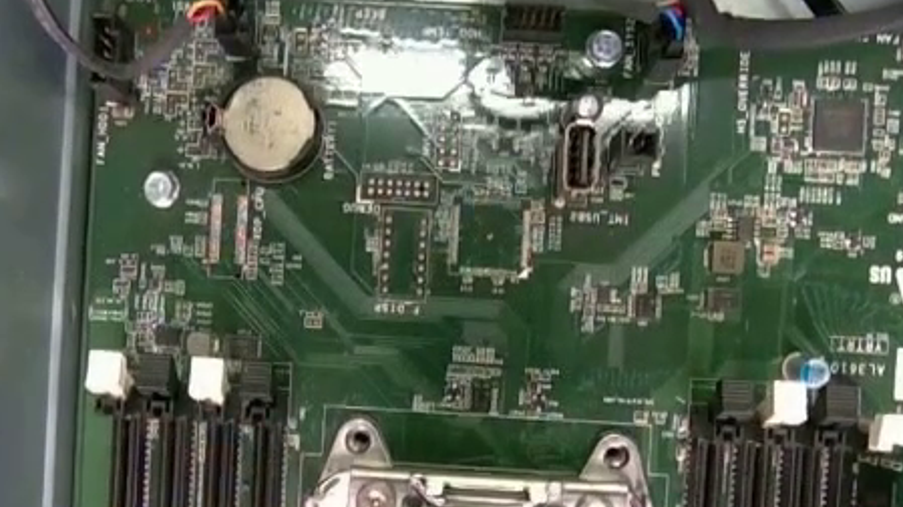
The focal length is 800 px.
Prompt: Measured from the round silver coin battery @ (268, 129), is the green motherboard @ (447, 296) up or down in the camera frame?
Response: down

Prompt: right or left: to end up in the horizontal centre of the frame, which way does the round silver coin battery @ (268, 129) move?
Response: right

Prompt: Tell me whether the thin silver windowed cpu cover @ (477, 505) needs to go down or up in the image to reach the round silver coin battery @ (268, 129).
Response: up

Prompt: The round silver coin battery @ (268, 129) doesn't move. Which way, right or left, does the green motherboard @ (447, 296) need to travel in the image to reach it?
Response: left

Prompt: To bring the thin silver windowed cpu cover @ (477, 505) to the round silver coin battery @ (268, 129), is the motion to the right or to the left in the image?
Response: left

